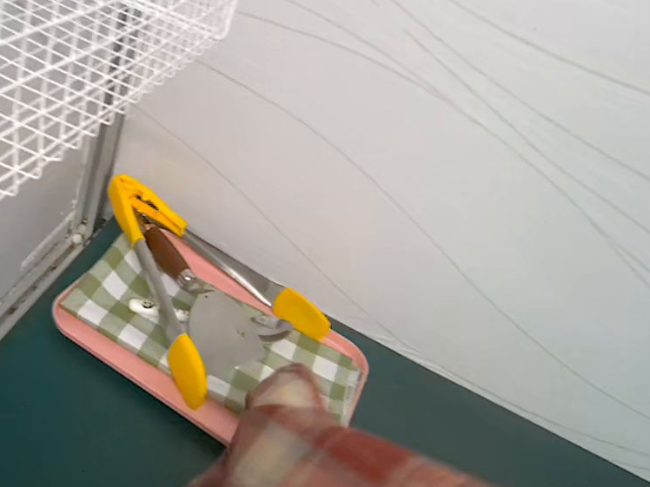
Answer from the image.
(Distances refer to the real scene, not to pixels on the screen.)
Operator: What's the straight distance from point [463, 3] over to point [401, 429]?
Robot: 38.0 cm.
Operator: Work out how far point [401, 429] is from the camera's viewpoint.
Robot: 63.5 cm.
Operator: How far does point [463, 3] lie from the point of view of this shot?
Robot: 60.3 cm.
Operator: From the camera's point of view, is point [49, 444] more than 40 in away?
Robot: No.
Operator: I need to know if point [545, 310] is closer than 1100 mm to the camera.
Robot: Yes.
